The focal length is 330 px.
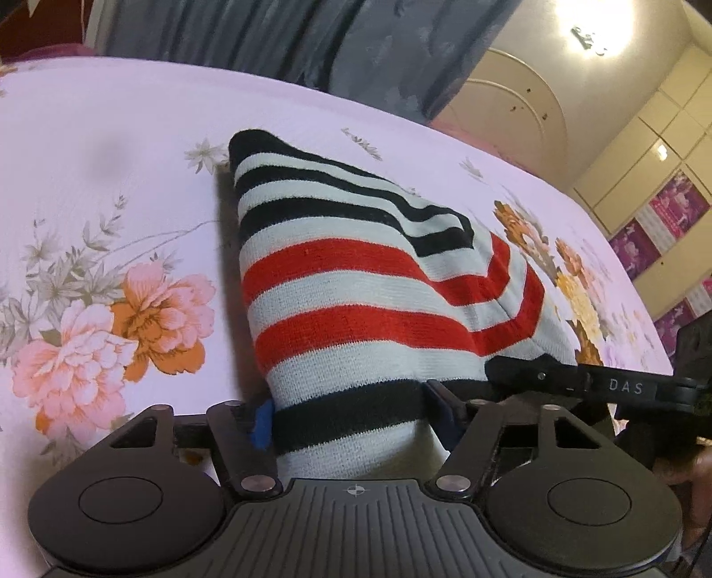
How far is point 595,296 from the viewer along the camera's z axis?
471 mm

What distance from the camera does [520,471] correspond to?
0.198 ft

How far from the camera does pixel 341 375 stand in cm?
13.0

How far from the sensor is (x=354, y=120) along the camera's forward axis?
0.38 metres

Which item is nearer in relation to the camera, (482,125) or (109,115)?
(109,115)

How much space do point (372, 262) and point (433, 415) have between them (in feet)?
0.26

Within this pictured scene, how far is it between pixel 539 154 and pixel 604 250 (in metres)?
1.58

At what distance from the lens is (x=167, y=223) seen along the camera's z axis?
0.570 feet

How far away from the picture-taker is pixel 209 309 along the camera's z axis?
0.531ft

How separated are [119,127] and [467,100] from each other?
5.671 feet

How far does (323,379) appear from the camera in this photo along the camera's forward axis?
128 millimetres

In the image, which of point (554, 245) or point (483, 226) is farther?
point (554, 245)

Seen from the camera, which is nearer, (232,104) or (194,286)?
(194,286)

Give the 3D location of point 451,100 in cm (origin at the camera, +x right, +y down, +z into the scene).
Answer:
(45.9, -101.6, 134.1)

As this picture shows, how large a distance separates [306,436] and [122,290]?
123mm

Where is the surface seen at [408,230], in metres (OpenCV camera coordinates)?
(0.036, -0.054, 0.225)

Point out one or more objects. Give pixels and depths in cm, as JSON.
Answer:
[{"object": "floral bedsheet", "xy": [111, 155], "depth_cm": 17.3}, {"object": "knitted garment", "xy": [356, 288], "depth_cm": 15.2}]

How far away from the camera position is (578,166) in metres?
2.02
